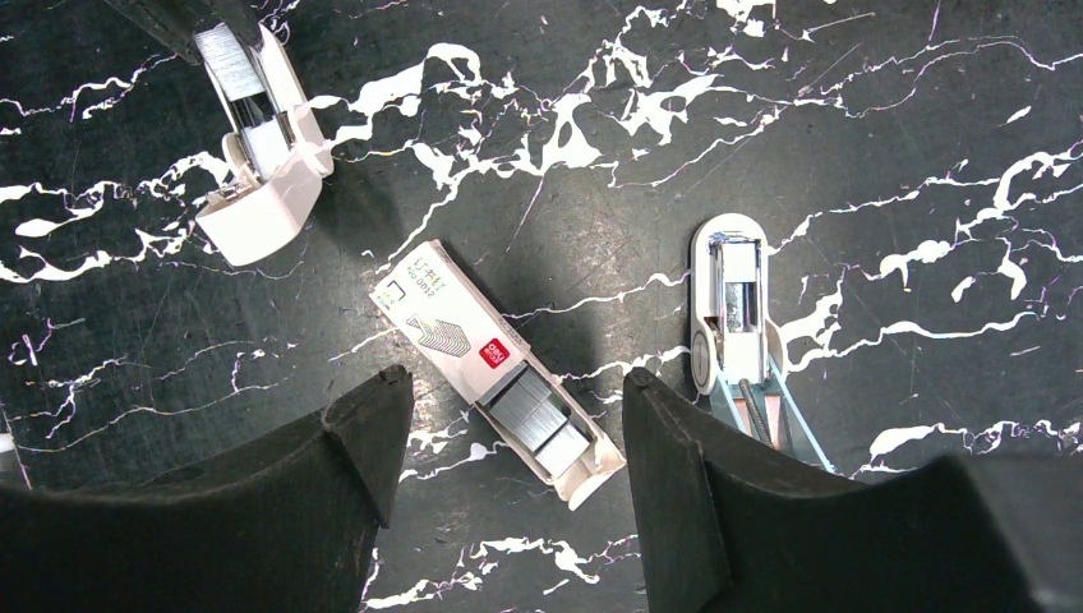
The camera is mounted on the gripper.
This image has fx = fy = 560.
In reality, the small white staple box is 2.9 cm wide.
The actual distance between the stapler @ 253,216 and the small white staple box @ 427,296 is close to 6.4 cm.
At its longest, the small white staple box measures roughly 11.0 cm.
